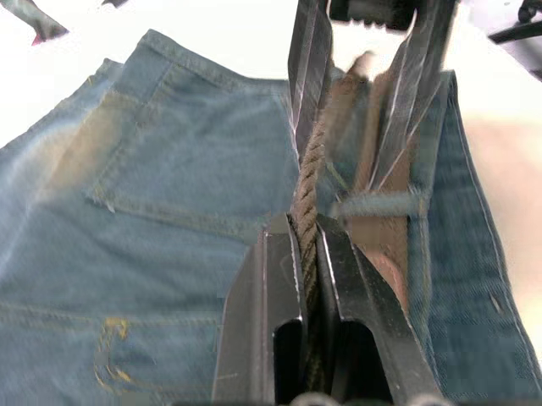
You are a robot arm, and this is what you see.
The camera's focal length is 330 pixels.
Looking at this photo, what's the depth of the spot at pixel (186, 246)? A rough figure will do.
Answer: 9 in
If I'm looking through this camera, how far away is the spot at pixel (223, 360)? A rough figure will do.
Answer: 2 in
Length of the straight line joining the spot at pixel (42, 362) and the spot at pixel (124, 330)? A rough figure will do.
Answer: 2 in
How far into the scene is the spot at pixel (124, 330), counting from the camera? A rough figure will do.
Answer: 8 in
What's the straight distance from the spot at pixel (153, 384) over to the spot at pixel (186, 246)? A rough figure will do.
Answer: 3 in
